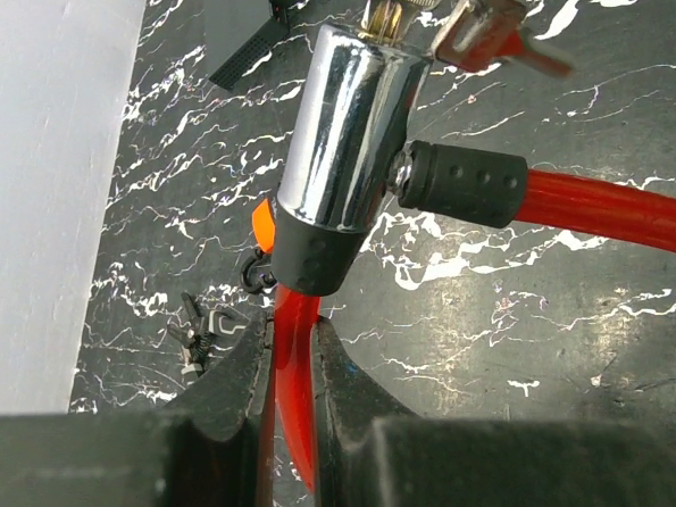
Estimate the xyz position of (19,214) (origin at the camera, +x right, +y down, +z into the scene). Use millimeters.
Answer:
(-403, -50, 592)

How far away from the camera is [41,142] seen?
62.2 centimetres

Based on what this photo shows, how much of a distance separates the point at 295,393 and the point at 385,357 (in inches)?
7.71

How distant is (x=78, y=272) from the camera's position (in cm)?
63.8

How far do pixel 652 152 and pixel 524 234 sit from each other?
7.1 centimetres

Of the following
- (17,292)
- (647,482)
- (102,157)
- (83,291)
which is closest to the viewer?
(647,482)

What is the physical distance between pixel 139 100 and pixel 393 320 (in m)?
0.54

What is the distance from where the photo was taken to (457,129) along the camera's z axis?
1.086 ft

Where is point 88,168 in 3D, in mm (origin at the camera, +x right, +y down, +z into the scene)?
(-351, -119, 665)

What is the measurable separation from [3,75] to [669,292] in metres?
0.72

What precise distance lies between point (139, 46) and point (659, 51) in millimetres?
691

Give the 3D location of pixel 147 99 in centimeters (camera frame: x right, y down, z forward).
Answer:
(-26.4, -21.3, 66.5)

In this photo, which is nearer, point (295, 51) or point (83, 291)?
point (295, 51)

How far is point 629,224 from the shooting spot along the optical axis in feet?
0.41

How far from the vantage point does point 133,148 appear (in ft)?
2.14

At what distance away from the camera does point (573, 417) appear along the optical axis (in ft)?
0.81

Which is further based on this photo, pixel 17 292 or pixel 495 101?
pixel 17 292

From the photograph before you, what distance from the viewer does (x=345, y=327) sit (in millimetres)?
349

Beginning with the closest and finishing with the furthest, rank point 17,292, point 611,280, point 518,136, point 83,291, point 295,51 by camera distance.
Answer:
point 611,280 → point 518,136 → point 295,51 → point 17,292 → point 83,291

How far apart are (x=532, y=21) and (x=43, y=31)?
63.4 cm

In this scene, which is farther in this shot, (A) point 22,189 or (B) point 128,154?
(B) point 128,154

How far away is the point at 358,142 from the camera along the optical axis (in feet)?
0.35

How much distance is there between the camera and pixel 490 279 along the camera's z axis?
292 millimetres
